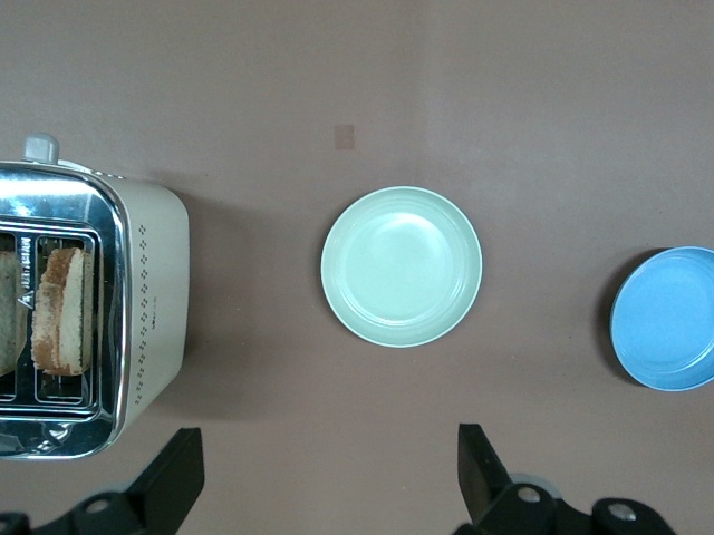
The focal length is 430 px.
Which sideways direction, left or right, would not bring the gripper nearer to the toaster at [93, 320] as the camera sees it?
=> right
If arms enter from the left and right edges of the photo and the nearer arm always does the grasp, should the right arm take the toaster at [93, 320]?
=> no
